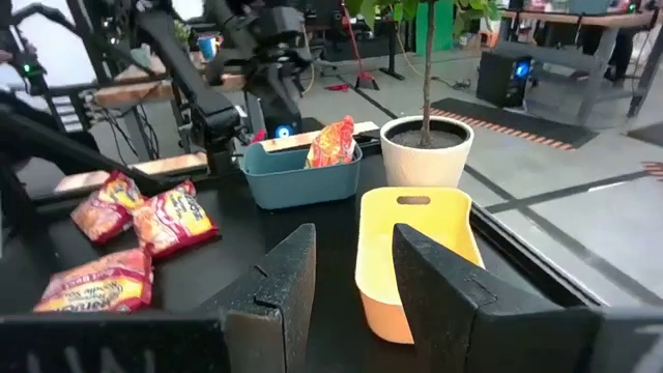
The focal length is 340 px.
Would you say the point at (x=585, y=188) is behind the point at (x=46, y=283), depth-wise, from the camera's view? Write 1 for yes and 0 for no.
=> 1
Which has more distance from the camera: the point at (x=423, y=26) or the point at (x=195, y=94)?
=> The point at (x=423, y=26).
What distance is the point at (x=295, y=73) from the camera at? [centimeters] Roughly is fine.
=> 53 cm.
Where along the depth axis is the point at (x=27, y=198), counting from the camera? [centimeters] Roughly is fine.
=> 61 cm.
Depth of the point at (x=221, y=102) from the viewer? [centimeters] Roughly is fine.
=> 63 cm.
